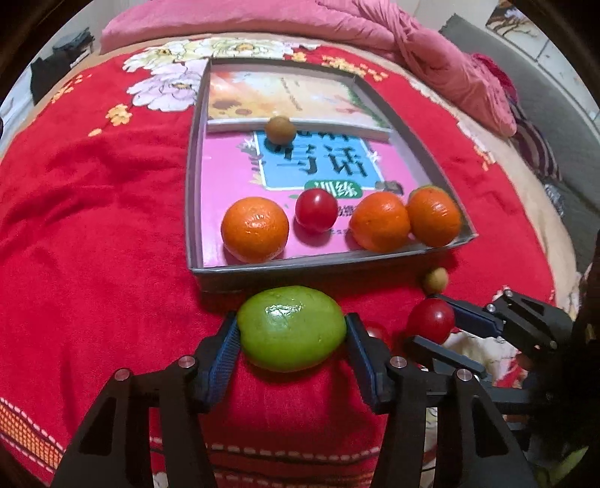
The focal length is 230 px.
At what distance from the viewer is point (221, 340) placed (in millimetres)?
90

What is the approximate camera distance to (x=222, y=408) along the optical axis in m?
0.102

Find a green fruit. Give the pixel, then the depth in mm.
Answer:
(291,327), 95 mm

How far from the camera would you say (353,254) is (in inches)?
6.15

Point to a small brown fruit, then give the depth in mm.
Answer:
(279, 129), 170 mm

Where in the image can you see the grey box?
(319,276)

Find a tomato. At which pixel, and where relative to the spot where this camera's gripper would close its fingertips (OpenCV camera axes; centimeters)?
[316, 210], offset (1.3, -6.3, 0.9)

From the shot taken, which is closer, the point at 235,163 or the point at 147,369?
the point at 147,369

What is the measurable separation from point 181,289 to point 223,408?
7.2cm

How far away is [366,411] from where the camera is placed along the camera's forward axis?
0.121 m

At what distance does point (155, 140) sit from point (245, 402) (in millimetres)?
212

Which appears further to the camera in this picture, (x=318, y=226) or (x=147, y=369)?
(x=318, y=226)

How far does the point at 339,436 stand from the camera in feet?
0.364

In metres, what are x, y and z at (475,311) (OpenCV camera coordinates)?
(0.115, 0.034, 0.112)

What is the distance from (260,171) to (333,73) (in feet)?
0.804

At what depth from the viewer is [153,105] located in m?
0.173

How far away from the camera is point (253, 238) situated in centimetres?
11.6

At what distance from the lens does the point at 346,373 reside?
13.0cm

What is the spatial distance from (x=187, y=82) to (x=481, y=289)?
0.417 metres

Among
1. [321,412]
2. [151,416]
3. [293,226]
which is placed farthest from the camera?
[293,226]

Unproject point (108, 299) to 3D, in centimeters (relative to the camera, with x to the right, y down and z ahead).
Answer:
(-11.5, 2.6, 10.6)

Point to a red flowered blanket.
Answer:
[93, 225]
